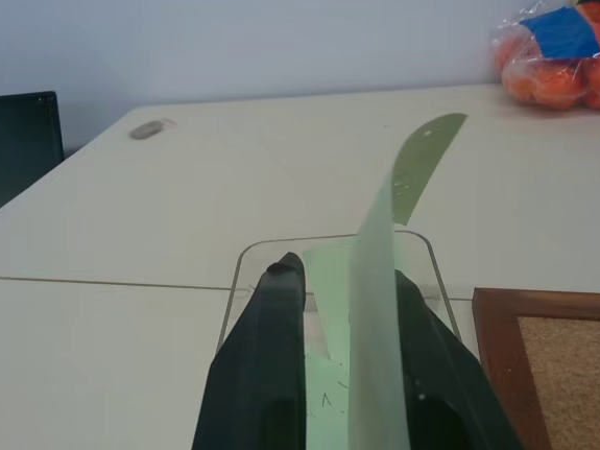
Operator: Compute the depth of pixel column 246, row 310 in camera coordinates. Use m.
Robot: 0.077
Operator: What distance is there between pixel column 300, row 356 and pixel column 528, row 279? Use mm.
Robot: 260
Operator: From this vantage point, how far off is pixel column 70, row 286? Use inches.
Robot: 13.1
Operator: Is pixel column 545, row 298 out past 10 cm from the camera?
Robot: yes
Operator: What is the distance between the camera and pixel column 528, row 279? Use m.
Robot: 0.272
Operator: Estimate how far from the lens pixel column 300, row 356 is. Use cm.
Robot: 6.2
